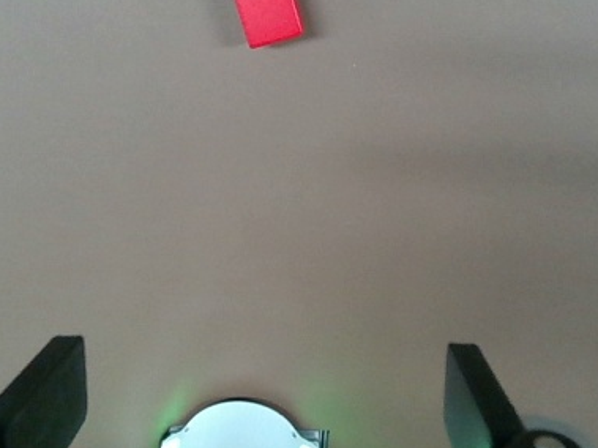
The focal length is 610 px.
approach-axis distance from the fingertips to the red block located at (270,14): 15 inches.
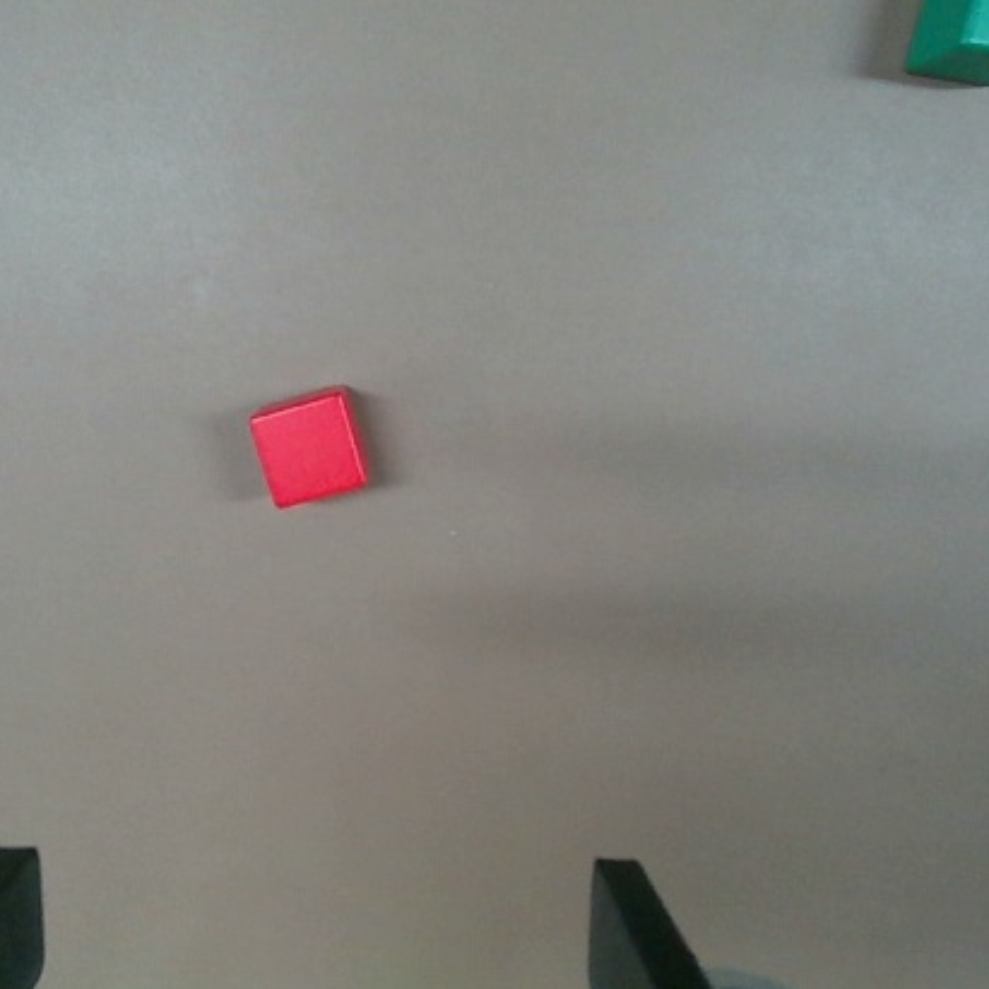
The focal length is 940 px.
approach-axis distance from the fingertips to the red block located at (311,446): 13 inches.
